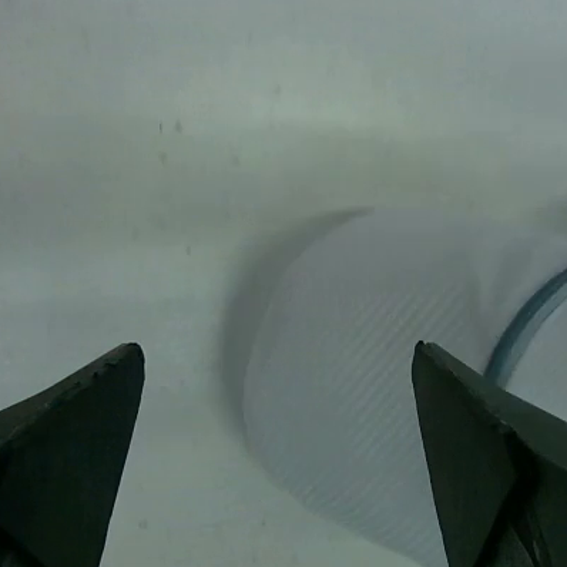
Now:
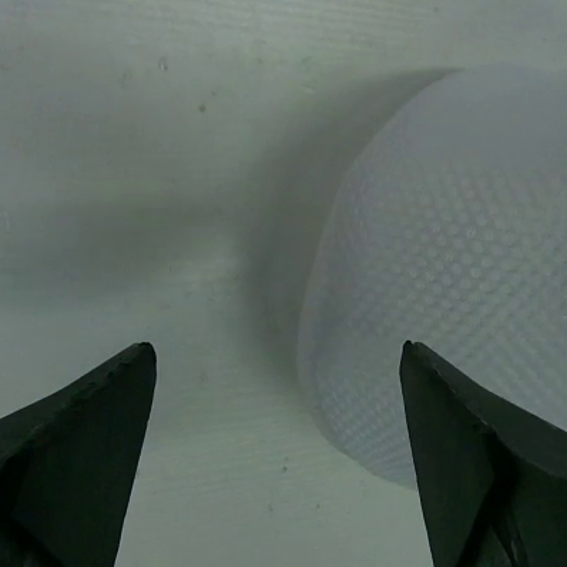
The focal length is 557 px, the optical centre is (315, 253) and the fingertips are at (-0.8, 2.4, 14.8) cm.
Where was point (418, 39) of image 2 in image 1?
[339, 190]
